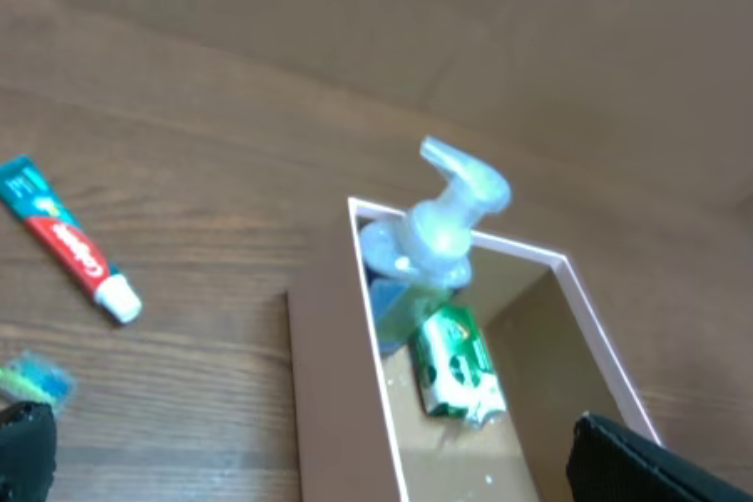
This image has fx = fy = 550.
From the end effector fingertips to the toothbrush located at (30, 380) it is 23.7 cm.
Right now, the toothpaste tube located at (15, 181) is 33.7 cm from the gripper tips.
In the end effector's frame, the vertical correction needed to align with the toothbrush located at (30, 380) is 11.5 cm down.
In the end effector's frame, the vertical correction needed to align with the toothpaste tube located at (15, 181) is 5.0 cm down.
